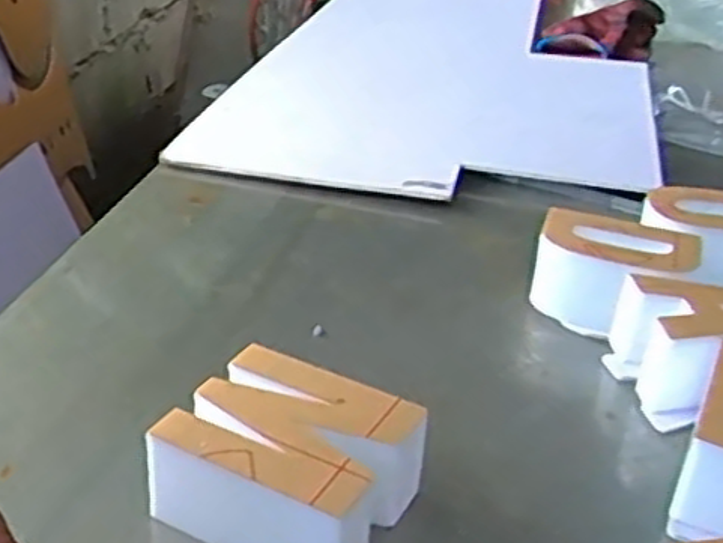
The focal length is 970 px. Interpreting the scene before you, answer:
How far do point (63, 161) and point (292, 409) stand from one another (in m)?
1.625

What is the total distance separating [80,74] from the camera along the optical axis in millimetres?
1992

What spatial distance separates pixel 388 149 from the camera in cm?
130.5

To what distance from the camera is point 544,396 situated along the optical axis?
0.477m

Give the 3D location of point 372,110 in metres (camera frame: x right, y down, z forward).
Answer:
(0.014, -0.221, 1.332)

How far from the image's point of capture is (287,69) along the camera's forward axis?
58.91 inches

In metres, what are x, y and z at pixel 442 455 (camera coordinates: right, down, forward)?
(0.036, 0.081, 0.430)

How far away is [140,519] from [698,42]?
890mm

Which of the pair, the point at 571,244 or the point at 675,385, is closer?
the point at 675,385

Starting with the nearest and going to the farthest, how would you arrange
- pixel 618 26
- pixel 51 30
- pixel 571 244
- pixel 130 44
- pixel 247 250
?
pixel 571 244
pixel 247 250
pixel 618 26
pixel 51 30
pixel 130 44

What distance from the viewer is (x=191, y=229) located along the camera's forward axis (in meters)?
0.593

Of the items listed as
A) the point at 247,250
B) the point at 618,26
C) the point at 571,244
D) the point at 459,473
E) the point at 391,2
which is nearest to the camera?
the point at 459,473

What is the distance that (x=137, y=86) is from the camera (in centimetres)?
225.3

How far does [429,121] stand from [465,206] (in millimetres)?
584

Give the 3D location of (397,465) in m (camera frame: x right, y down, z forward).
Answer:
(0.014, 0.074, 0.371)

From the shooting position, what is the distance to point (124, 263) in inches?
21.12

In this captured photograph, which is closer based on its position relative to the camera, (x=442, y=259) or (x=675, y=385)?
(x=675, y=385)

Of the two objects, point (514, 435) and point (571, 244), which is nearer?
point (514, 435)

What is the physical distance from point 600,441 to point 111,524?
0.219 meters

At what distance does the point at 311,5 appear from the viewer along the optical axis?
88.54 inches

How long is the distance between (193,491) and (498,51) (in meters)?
0.775

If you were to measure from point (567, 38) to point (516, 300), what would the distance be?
1.570ft

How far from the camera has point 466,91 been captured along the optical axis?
1.132 m
